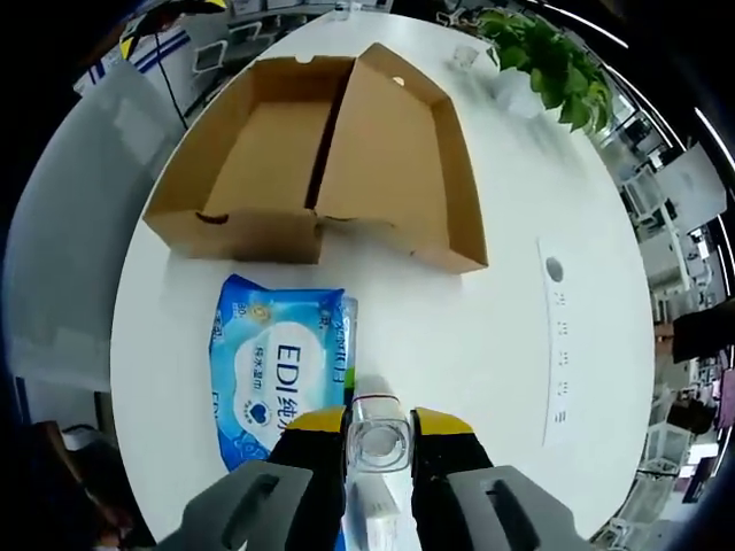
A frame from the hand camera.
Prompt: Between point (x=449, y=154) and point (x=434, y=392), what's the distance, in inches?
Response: 11.1

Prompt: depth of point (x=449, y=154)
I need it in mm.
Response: 265

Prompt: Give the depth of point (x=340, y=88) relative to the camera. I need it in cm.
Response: 26.6

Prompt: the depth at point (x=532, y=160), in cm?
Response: 35.4

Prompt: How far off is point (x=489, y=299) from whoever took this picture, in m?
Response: 0.254

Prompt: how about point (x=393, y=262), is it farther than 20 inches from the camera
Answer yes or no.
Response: No.

